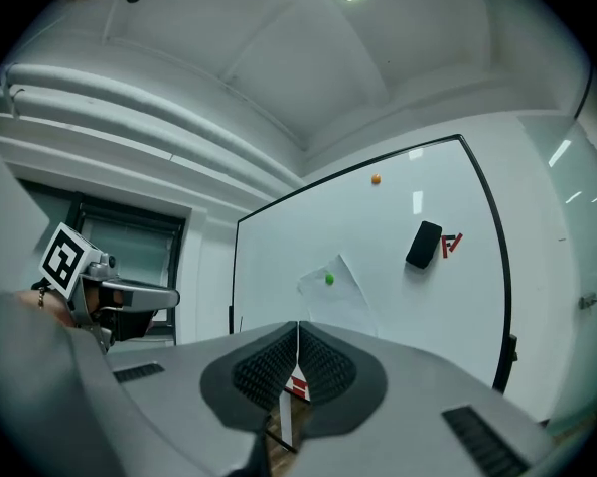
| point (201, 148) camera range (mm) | 740 |
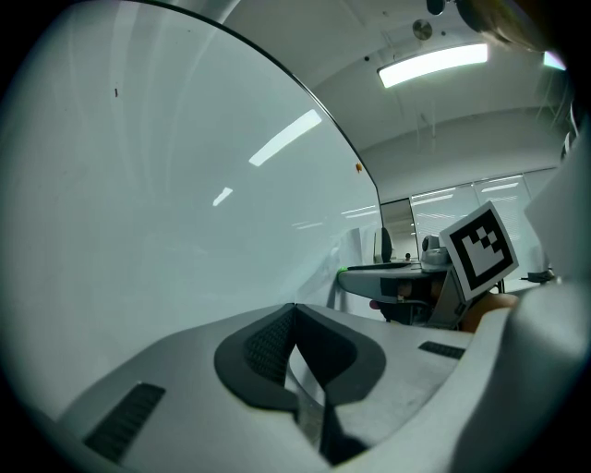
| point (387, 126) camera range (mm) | 1770 |
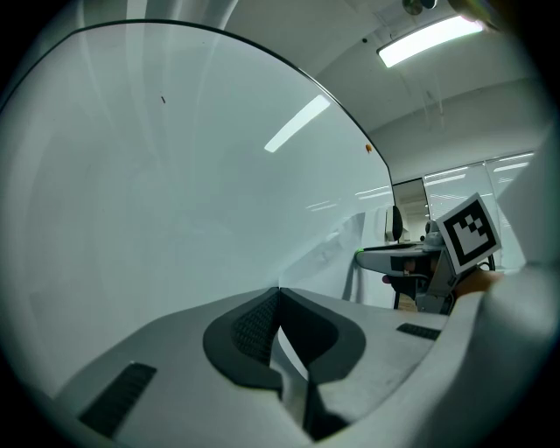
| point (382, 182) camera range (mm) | 393 |
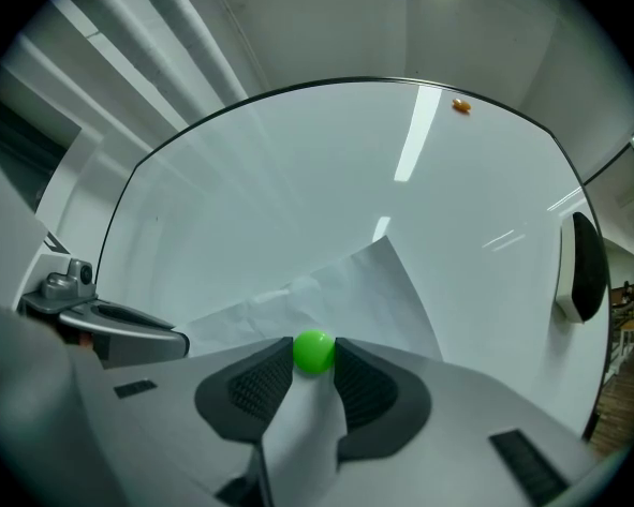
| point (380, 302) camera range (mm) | 104 |
